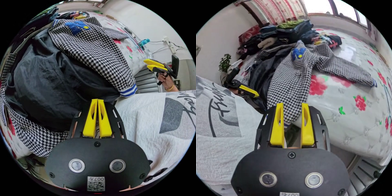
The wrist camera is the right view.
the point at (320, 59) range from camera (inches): 14.3
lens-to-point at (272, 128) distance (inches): 2.7
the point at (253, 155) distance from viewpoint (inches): 1.4
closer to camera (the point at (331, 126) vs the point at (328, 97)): point at (331, 126)
